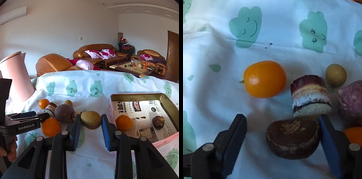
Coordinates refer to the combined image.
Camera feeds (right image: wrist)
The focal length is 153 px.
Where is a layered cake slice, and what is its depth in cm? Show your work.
Position in the image: (311, 96)
Endpoints: (291, 97), (328, 93)
Size in pixels = sqrt((328 - 291)^2 + (97 - 93)^2) = 37 px
True size ≈ 3.2 cm
Distance from the camera = focal length * true size / size in pixels = 153 * 3.2 / 37 = 13.2 cm
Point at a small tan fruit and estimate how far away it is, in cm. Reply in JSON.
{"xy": [336, 75], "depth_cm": 16.2}
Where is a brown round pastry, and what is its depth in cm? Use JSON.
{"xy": [293, 139], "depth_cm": 9.6}
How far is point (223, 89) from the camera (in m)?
0.140
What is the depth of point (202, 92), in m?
0.131
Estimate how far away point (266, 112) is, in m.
0.136
